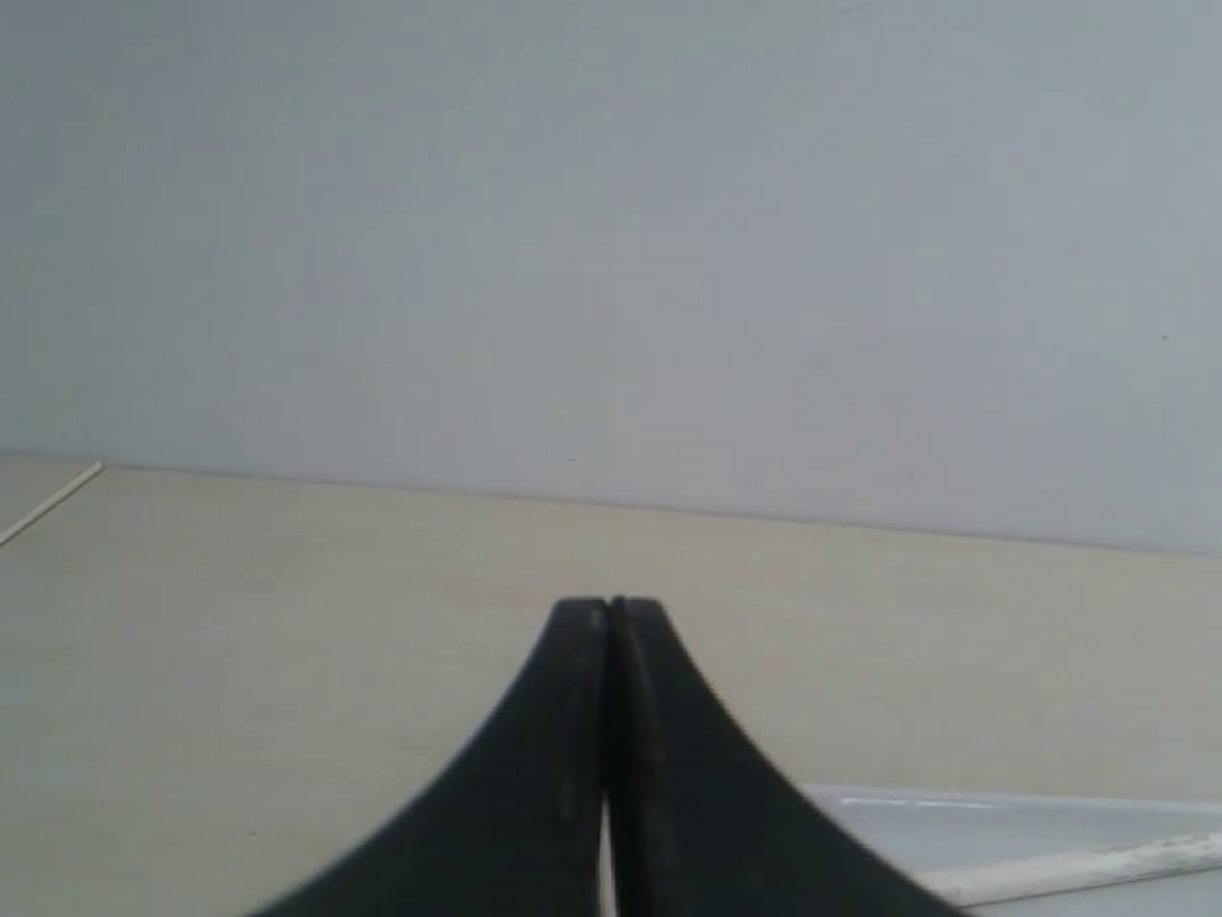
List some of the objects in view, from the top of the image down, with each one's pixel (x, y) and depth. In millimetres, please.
white tray: [911, 830]; 415 mm
white stick: [1180, 854]; 415 mm

